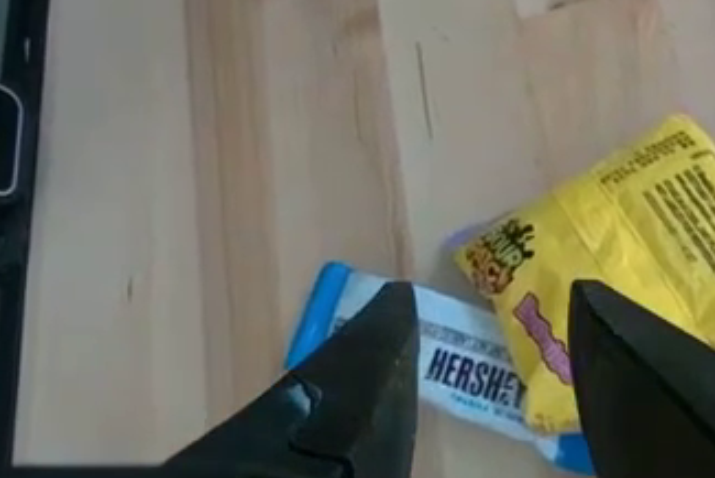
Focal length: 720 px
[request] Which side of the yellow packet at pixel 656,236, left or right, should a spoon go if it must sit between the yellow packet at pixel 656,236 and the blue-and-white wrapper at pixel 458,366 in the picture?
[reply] left
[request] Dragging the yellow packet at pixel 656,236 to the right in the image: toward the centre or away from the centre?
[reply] away from the centre
